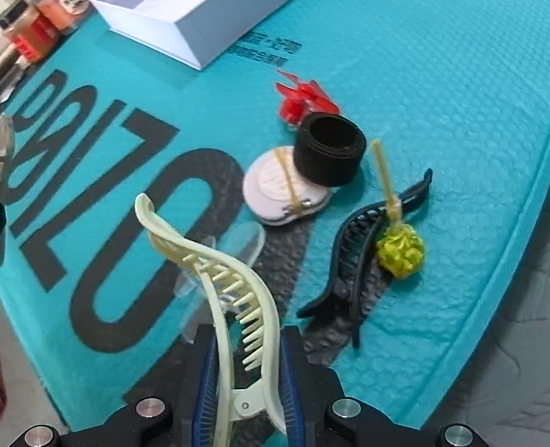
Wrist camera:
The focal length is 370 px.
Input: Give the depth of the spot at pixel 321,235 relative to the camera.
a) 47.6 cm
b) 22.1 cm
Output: b)
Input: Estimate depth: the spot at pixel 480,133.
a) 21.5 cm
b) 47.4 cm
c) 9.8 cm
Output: a)
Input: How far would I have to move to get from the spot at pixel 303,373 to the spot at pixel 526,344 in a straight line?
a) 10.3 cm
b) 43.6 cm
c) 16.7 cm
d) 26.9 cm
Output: d)
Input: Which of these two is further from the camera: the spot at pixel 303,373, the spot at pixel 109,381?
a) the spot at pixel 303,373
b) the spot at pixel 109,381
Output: b)
